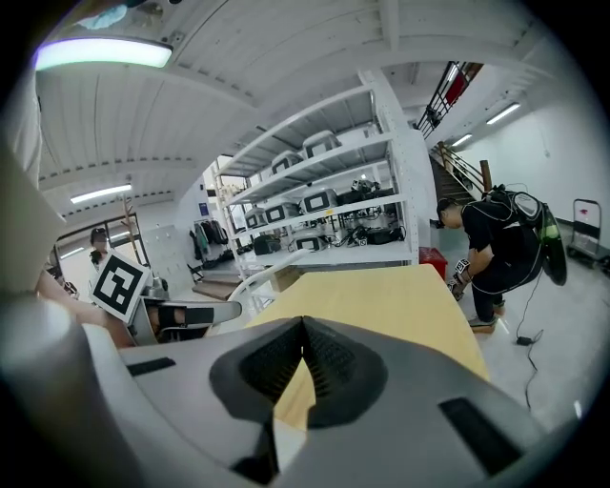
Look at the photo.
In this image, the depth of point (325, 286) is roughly 57 centimetres.
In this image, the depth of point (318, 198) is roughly 128 centimetres.
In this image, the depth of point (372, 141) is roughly 80 centimetres.
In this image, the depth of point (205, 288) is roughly 289 centimetres.
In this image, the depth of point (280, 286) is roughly 174 centimetres.
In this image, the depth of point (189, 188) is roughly 303 centimetres.
